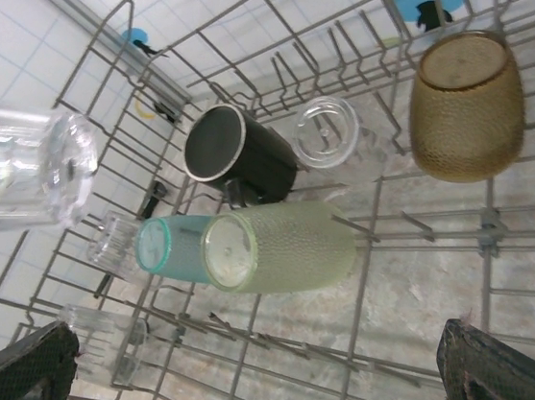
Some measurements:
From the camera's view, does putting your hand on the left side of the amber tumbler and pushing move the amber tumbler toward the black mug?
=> no
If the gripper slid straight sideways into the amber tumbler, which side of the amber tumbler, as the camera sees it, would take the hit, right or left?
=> left
